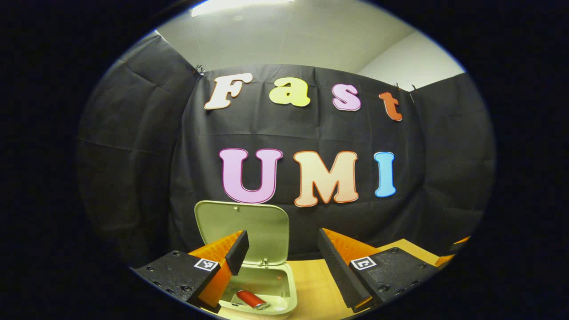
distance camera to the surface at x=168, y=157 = 22 in
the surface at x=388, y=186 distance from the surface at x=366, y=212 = 8 in
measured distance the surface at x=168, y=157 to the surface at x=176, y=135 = 6 in
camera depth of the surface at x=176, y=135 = 23 in
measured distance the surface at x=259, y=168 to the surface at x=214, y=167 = 9 in
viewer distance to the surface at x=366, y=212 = 24 in
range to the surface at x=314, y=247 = 24 in
